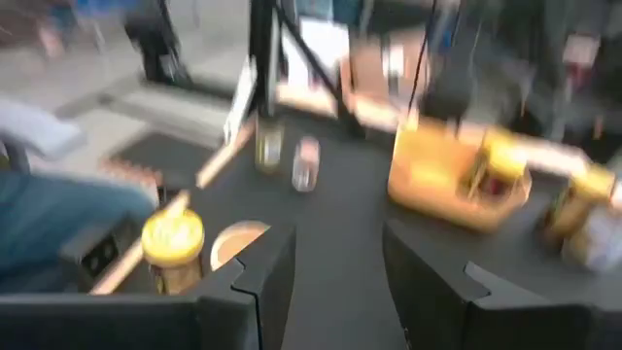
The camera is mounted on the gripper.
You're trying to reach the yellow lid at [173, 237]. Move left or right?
Left for the yellow lid at [173, 237].

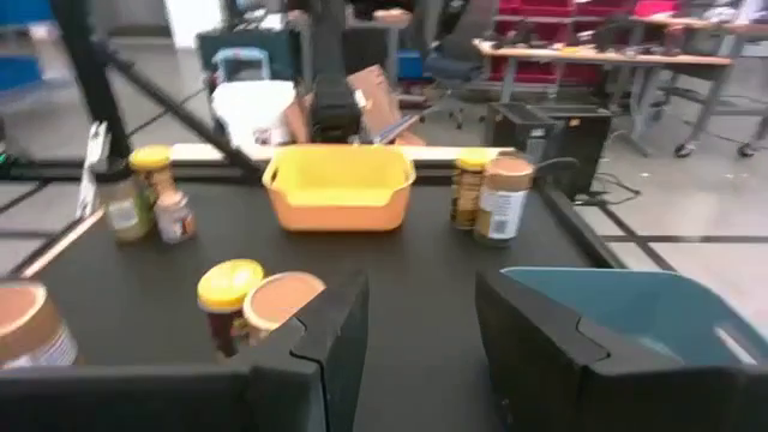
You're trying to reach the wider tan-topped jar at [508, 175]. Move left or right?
Right for the wider tan-topped jar at [508, 175].

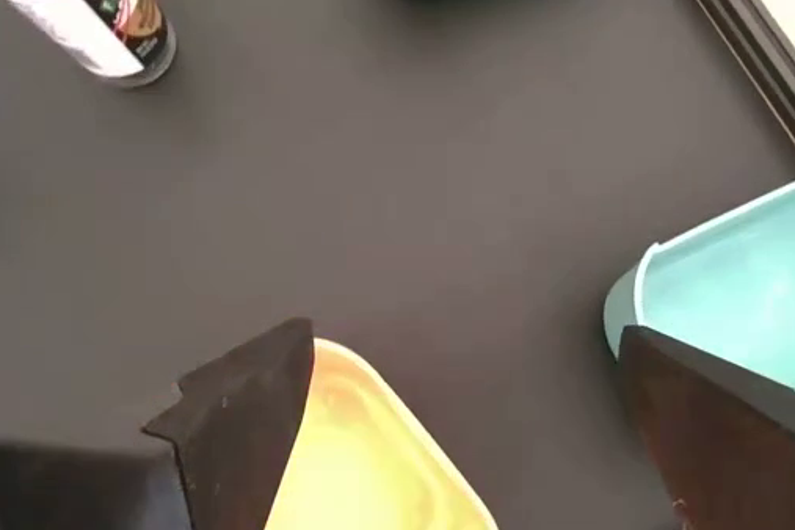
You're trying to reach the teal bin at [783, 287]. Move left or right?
Right for the teal bin at [783, 287].

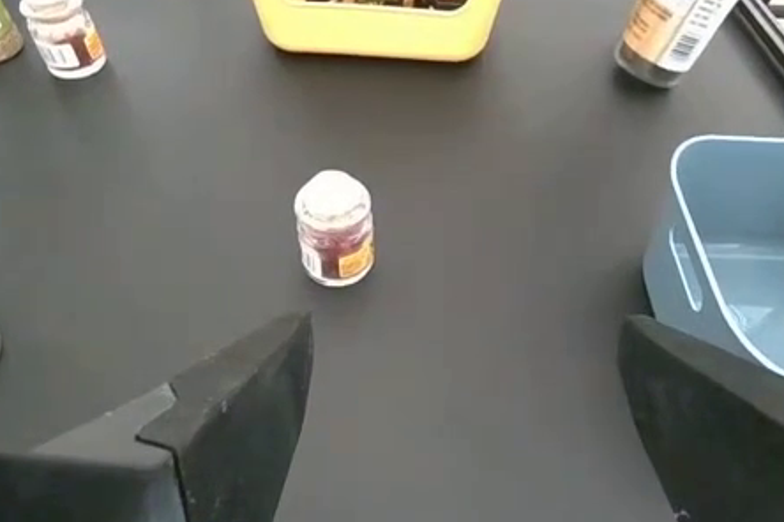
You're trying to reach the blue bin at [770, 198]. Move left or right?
Right for the blue bin at [770, 198].

